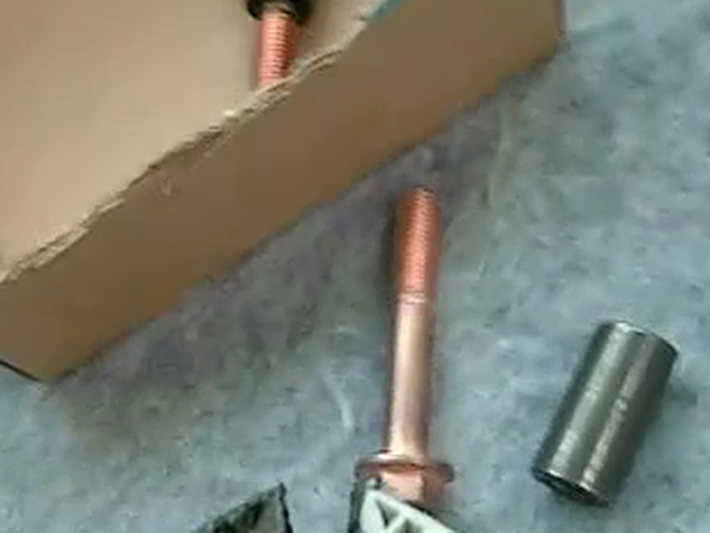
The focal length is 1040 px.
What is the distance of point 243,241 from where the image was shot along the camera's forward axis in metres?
0.244

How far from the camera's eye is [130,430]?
23.9cm

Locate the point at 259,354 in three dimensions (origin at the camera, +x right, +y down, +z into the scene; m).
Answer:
(-0.022, 0.020, 0.237)

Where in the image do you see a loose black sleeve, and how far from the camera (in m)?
[605,409], 0.197 m

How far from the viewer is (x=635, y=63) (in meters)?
0.241

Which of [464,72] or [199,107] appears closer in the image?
[464,72]

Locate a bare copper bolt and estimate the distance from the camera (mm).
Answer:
(413, 331), 220 mm

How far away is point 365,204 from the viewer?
0.806ft

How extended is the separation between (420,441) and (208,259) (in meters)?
0.069

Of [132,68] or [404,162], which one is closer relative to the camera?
[404,162]

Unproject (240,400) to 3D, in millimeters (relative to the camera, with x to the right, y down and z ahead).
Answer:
(-26, 30, 234)

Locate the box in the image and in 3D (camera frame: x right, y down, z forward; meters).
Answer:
(169, 102), at (-0.048, -0.042, 0.271)

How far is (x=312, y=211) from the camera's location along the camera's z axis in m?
0.248

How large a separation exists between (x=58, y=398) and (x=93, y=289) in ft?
0.122

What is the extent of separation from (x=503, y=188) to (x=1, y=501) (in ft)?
0.451

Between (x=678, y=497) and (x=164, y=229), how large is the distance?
0.118 m

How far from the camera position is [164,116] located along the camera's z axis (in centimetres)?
27.0

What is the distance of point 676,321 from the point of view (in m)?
0.214

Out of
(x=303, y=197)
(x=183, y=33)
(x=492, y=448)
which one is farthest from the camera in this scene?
(x=183, y=33)

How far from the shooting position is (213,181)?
0.217 metres
